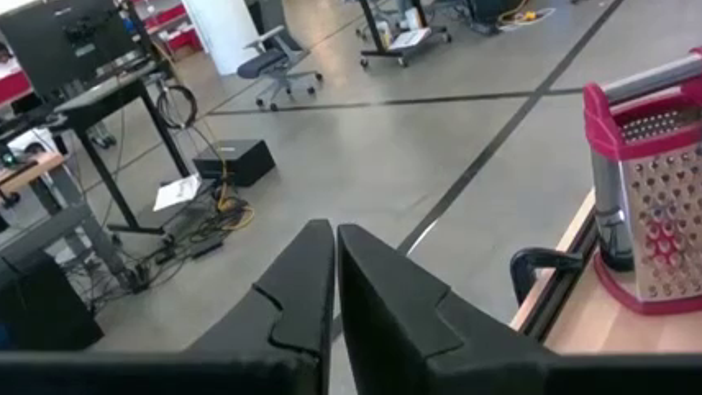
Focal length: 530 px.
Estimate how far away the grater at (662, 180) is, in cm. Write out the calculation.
True size ≈ 24.5 cm
Endpoints: (633, 76), (699, 309)
Apparent size = sqrt((699 - 633)^2 + (309 - 76)^2) = 242 px
Distance = focal length * true size / apparent size = 530 * 24.5 / 242 = 53.7 cm
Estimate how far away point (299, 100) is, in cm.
474.3
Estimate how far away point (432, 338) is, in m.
0.062
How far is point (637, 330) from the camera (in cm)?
53.2
